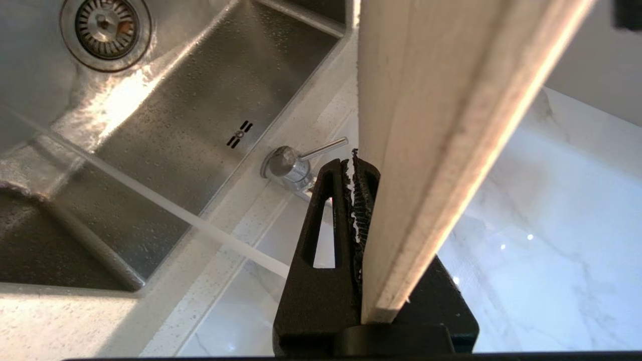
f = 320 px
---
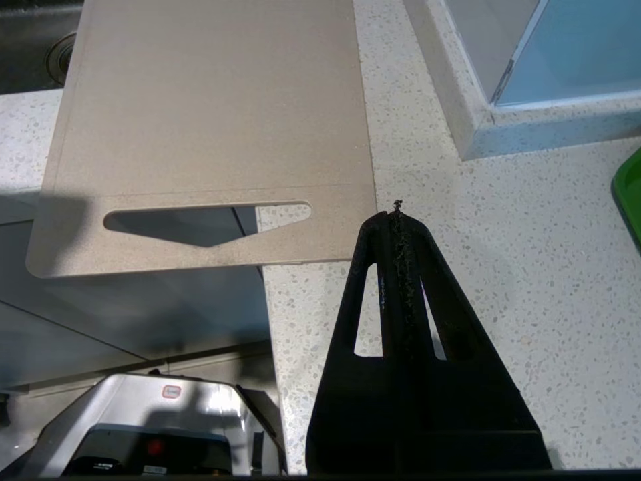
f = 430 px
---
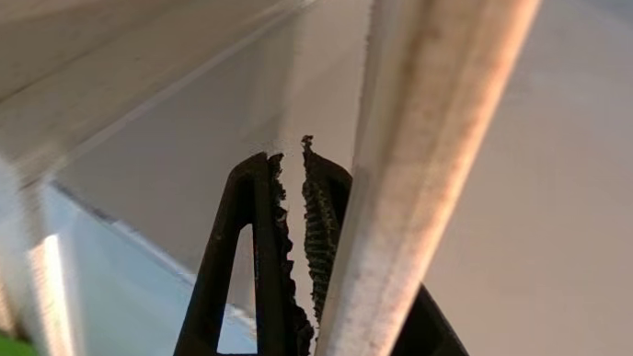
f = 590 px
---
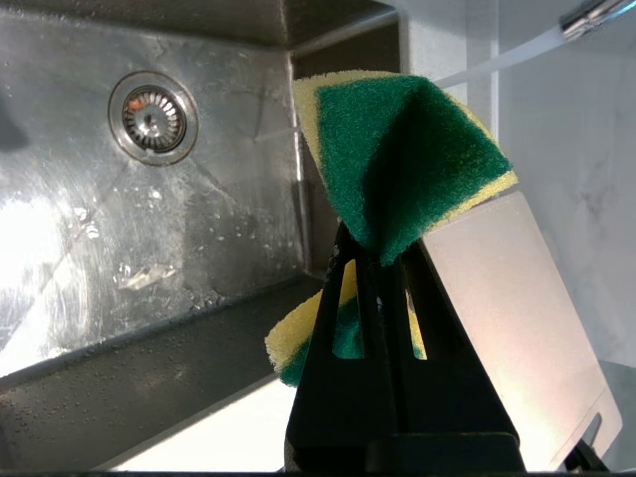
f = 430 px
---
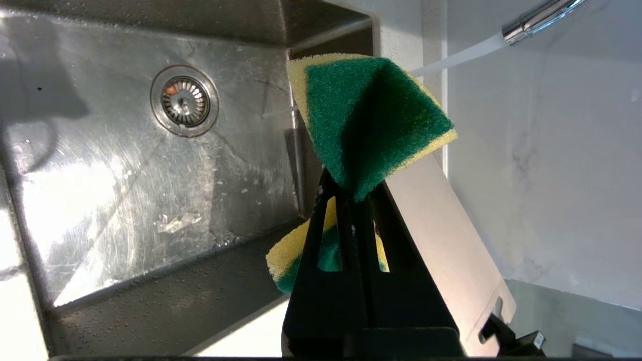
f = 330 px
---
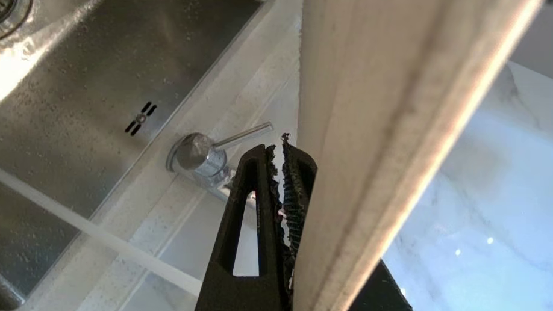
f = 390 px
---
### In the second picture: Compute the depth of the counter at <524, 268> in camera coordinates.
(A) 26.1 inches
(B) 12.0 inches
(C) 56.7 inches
(B) 12.0 inches

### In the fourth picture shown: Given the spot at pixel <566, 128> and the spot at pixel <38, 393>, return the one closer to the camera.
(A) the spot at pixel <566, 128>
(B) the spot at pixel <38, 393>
(B) the spot at pixel <38, 393>

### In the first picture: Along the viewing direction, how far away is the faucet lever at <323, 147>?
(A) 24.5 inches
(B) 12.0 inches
(A) 24.5 inches

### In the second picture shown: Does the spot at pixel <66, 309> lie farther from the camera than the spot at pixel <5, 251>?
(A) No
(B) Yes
(B) Yes

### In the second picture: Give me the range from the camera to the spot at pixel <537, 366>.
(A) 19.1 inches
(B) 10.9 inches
(B) 10.9 inches

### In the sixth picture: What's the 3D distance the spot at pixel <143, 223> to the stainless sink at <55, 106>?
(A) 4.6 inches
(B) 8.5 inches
(B) 8.5 inches

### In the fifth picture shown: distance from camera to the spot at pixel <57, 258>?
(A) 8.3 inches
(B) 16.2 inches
(B) 16.2 inches

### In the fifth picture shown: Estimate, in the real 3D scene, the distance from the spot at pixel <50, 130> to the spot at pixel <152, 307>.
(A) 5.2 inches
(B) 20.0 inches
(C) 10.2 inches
(C) 10.2 inches

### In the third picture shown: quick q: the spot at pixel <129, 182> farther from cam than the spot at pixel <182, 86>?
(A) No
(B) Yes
(A) No

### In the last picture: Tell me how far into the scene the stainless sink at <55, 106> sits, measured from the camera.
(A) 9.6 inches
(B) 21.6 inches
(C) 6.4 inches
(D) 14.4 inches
(B) 21.6 inches

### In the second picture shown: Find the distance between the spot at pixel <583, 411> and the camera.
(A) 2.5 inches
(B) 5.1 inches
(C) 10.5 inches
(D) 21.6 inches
(C) 10.5 inches

